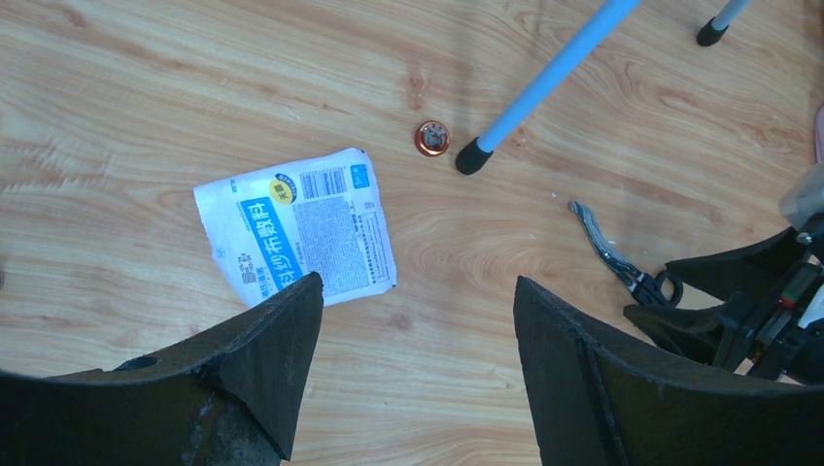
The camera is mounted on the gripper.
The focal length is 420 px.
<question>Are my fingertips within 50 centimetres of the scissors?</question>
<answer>Yes.</answer>
